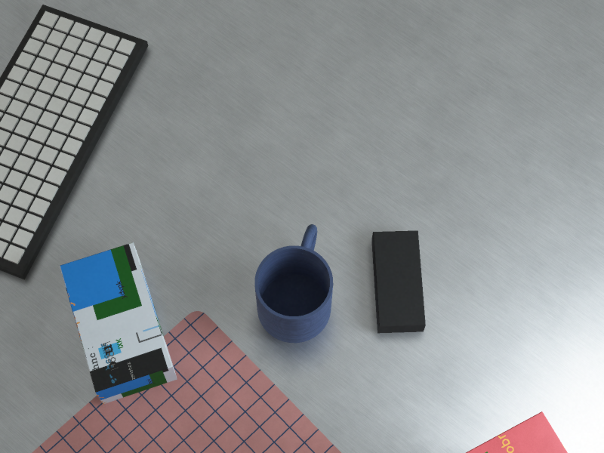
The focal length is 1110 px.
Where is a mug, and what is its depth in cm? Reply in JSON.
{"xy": [294, 291], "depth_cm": 113.2}
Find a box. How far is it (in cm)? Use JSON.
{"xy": [398, 281], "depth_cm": 111.6}
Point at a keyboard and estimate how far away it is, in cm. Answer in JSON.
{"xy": [53, 121], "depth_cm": 119.2}
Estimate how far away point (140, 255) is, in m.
1.151
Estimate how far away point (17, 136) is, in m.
1.185
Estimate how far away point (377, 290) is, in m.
1.113
